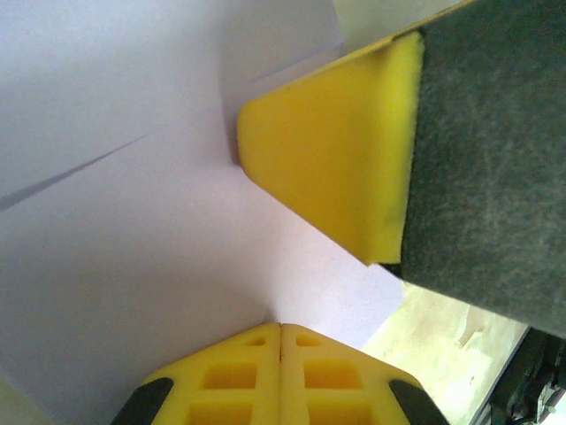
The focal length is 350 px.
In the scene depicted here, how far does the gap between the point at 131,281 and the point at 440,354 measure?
0.155 meters

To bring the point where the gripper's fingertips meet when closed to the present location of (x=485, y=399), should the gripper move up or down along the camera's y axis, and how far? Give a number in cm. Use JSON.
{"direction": "down", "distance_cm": 8.5}

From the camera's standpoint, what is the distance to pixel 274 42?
78 millimetres

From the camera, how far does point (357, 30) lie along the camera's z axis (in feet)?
0.305

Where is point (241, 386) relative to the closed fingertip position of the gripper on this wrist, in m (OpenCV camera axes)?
(-0.008, 0.002, -0.021)

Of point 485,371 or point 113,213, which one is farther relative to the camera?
point 485,371

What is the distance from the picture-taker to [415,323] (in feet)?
0.472

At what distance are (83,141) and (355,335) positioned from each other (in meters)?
0.099

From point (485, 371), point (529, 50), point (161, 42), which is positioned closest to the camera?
point (529, 50)

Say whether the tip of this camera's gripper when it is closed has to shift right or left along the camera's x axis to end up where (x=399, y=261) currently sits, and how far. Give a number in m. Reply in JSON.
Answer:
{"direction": "right", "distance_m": 0.018}

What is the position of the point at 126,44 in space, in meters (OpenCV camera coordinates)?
(-0.026, -0.029, 0.059)

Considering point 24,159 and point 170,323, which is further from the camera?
point 170,323

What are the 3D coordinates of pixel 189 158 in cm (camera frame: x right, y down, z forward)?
(-1.8, -1.1, 7.0)

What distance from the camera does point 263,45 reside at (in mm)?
76

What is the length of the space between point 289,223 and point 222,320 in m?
0.029

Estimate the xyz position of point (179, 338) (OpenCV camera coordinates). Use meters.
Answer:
(-0.021, 0.027, 0.076)

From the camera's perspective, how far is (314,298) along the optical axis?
0.101 m

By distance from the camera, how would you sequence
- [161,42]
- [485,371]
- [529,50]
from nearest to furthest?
[529,50] < [161,42] < [485,371]

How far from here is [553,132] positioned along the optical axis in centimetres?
4.3

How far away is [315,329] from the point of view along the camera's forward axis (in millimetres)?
104

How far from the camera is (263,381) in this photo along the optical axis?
6.4 centimetres

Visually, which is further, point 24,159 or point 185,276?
point 185,276

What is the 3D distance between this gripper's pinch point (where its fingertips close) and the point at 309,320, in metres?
0.012

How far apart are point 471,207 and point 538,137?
1.1cm

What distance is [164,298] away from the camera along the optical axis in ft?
0.236

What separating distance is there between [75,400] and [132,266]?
2.7 centimetres
